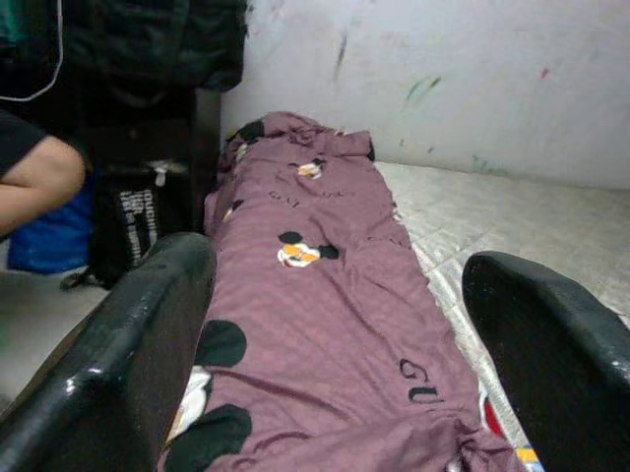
<question>How far away does pixel 475,383 sit from the point where this was shot? Answer in a sentence.</question>
<answer>The distance between the lens and pixel 475,383 is 54.6 centimeters.</answer>
<question>Please report how much more distance separates the camera from pixel 406,448 than from pixel 160,287. Answer in a sentence.</question>
<answer>Seen from the camera, pixel 406,448 lies further off than pixel 160,287 by about 33.2 centimeters.</answer>
<question>Depth check: which is nearer the camera, pixel 479,405 or pixel 125,297? Answer in a sentence.</question>
<answer>Of pixel 479,405 and pixel 125,297, the one in front from the camera's view is pixel 125,297.</answer>
<question>Give the 3D distance separating pixel 125,297 and pixel 479,405. Answer in a sentence.</question>
<answer>The vector from pixel 125,297 to pixel 479,405 has a length of 55.2 centimeters.</answer>
<question>Can you tell how far pixel 337,85 is from the camera? Answer in a sentence.</question>
<answer>From the viewpoint of this photo, pixel 337,85 is 136.3 centimeters away.</answer>
<question>Where along the depth axis is pixel 363,453, counting from the camera? Answer in a sentence.</question>
<answer>The distance between the camera and pixel 363,453 comes out to 39.1 centimeters.</answer>
<question>If you stretched a string from pixel 475,383 straight to pixel 337,85, how long would it be? Answer in a sentence.</question>
<answer>The distance from pixel 475,383 to pixel 337,85 is 109.8 centimeters.</answer>
